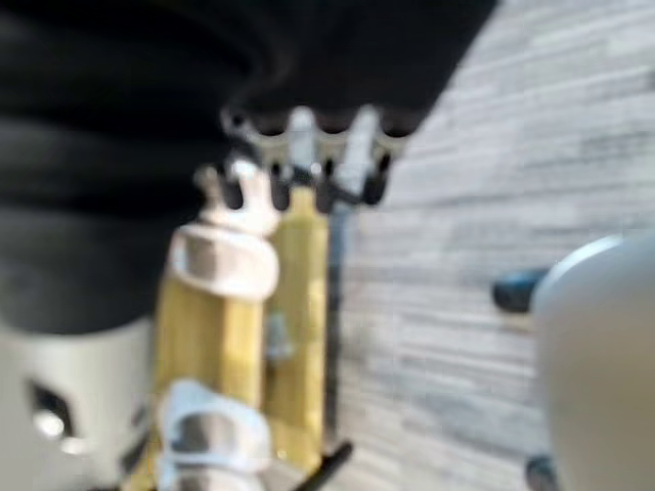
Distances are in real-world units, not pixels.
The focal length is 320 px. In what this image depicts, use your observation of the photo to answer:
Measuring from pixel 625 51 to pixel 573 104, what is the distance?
9.6 cm

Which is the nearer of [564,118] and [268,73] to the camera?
[268,73]

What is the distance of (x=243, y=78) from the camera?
60 millimetres

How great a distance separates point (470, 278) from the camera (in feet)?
1.907

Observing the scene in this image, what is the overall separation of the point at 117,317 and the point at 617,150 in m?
0.657

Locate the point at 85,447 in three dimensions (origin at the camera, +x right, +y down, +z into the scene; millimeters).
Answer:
(-66, 54, 94)

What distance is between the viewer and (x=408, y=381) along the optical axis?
644mm

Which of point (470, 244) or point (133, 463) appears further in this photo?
point (470, 244)

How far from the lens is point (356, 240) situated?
717 mm

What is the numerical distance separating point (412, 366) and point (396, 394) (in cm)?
7.2

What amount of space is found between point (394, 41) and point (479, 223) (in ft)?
1.906

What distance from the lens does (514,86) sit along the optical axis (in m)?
0.552

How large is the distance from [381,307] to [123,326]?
0.635 metres

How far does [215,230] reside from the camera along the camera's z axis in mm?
441

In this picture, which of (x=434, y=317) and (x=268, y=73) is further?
(x=434, y=317)

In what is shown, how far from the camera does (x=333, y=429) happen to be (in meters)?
0.745

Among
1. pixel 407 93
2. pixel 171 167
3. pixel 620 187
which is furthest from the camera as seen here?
pixel 620 187

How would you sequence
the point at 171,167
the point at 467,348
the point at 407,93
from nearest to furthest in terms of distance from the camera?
1. the point at 171,167
2. the point at 407,93
3. the point at 467,348

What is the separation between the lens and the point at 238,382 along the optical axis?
1.548 ft

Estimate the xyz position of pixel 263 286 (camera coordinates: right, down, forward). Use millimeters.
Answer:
(-62, 33, 409)

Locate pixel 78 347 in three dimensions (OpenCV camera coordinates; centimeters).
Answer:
(-5.5, 2.0, 7.6)

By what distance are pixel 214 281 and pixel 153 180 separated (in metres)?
0.414

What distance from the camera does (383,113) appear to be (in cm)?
9.2
